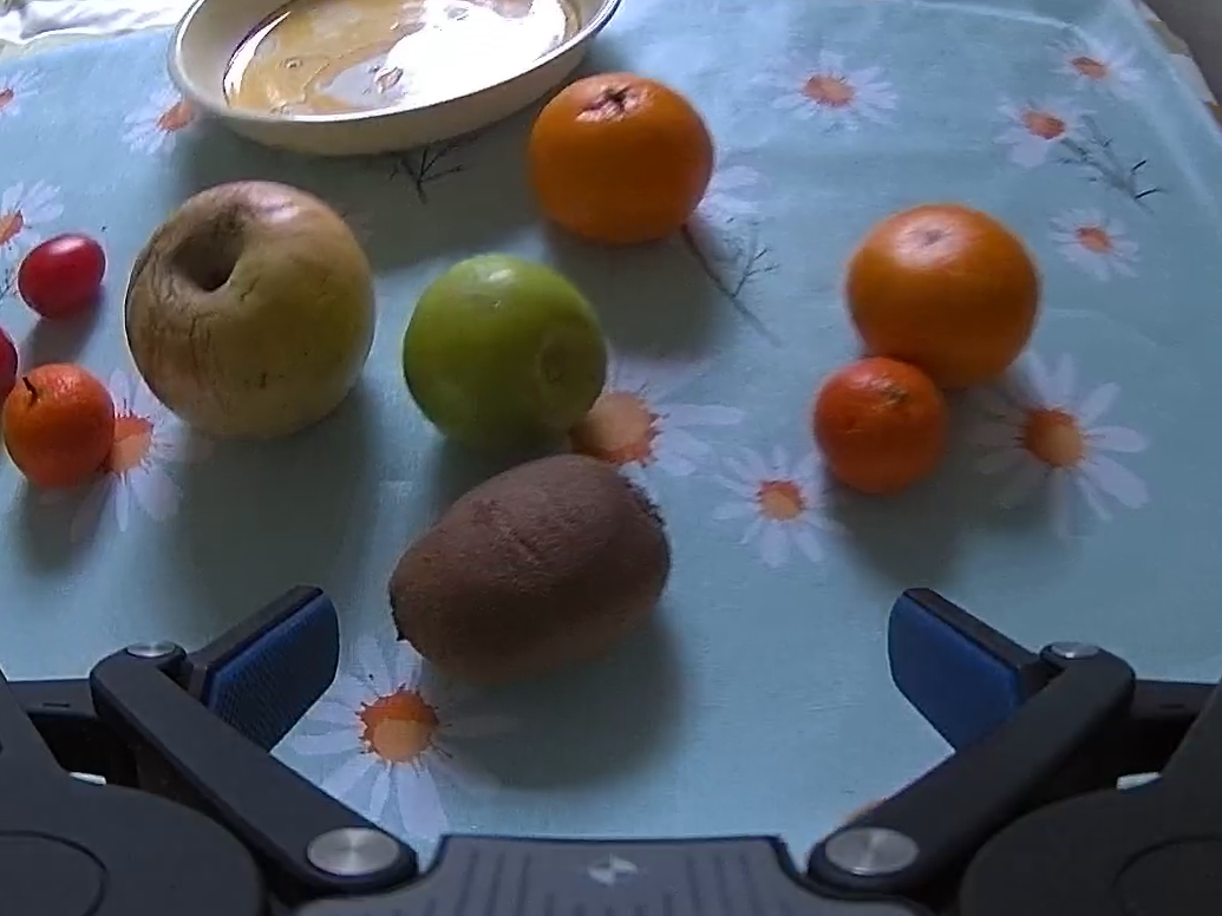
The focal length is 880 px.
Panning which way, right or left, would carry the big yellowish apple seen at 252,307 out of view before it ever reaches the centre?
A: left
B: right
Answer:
B
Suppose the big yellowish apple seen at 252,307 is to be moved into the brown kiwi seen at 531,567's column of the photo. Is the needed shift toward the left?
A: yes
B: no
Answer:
B
